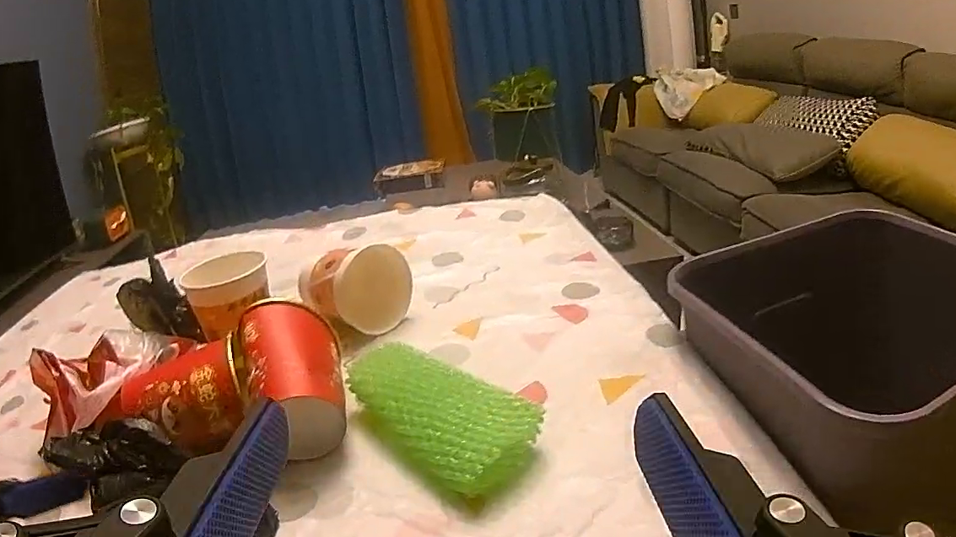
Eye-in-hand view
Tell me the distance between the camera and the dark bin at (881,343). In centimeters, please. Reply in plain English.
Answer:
33.3 centimetres or so.
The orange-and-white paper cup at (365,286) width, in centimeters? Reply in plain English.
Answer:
I'd say 6.1 centimetres.
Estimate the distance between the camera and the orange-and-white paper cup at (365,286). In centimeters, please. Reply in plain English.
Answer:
Maybe 39.3 centimetres.
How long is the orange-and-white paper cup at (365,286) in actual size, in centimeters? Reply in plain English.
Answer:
Maybe 9.3 centimetres.
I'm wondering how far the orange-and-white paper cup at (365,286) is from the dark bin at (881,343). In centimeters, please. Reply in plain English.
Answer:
My estimate is 43.8 centimetres.
